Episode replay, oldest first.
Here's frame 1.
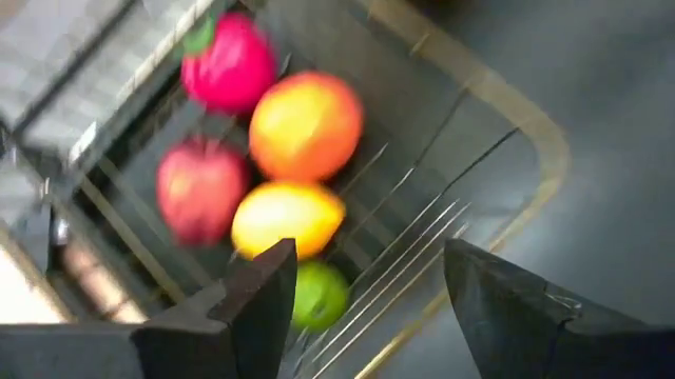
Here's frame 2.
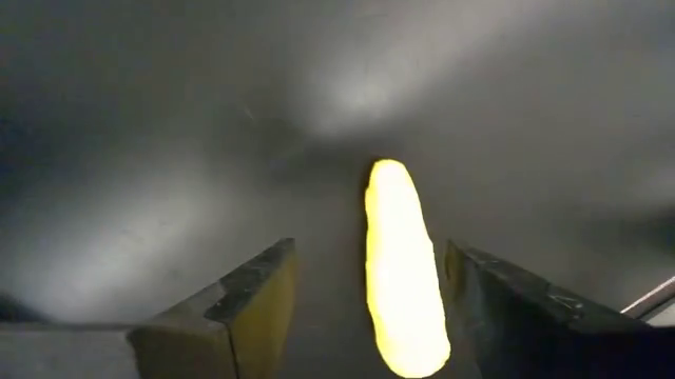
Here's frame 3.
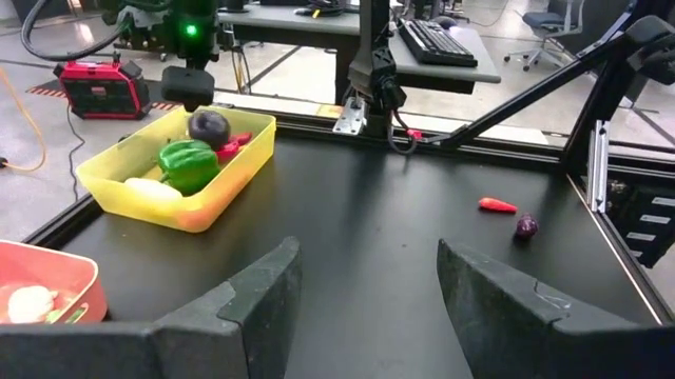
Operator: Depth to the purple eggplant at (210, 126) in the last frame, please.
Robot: Approximately 53.4cm
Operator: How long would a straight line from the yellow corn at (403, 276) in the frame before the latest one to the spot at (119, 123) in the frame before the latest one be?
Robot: Approximately 16.0cm
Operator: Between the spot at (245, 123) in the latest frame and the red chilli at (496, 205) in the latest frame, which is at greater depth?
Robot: The spot at (245, 123) in the latest frame
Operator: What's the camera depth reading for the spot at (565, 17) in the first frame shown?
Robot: Approximately 26.3cm
